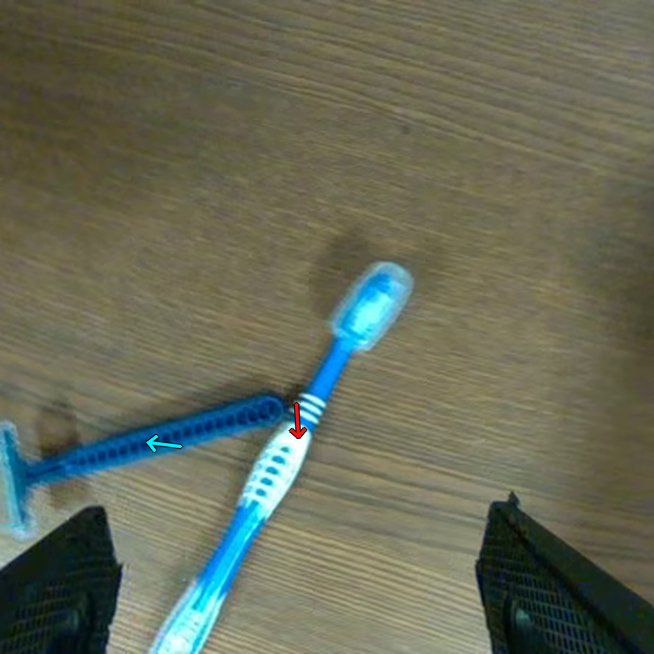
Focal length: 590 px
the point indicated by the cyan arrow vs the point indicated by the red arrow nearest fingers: point indicated by the red arrow
